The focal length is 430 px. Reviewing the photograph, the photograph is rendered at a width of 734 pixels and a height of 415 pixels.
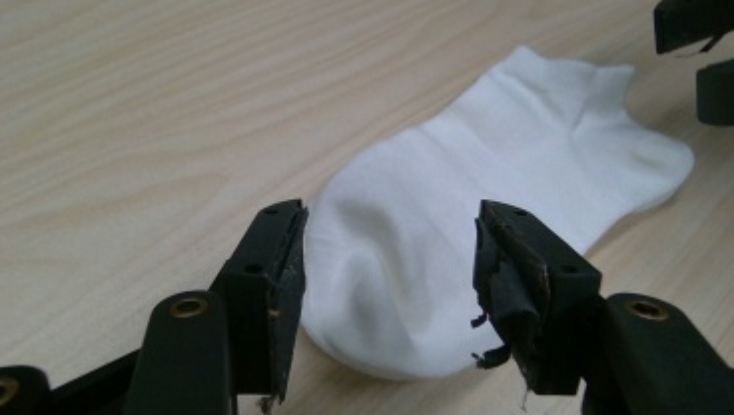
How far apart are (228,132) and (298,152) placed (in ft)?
0.10

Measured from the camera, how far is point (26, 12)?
0.19 m

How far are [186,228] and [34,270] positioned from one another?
0.05m

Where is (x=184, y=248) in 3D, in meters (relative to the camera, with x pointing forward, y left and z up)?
(0.145, 0.062, -0.014)

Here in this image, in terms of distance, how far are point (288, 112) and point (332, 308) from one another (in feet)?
0.32

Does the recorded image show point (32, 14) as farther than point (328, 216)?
Yes

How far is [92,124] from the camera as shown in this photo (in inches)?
6.50

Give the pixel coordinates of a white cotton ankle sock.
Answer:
(491, 192)

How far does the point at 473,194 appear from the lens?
0.543 ft

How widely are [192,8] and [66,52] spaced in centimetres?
6.1

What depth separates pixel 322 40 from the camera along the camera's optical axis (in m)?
0.21

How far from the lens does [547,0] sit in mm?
271

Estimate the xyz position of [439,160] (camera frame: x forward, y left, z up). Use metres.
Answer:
(0.170, -0.028, 0.018)

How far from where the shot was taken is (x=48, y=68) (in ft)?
0.58

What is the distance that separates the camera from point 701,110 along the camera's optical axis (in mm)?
161

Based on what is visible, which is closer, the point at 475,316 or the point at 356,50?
the point at 475,316

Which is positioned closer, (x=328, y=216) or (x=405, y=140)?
(x=328, y=216)

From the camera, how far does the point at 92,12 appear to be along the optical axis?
0.20 m
